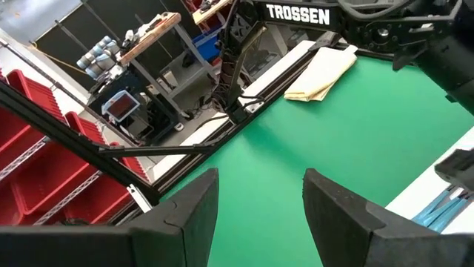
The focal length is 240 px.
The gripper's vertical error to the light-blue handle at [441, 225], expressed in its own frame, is 17.2 cm down.
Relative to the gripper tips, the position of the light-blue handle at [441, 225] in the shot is lower.
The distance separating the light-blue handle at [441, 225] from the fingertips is 35.7 cm.
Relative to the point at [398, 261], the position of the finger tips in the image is higher.
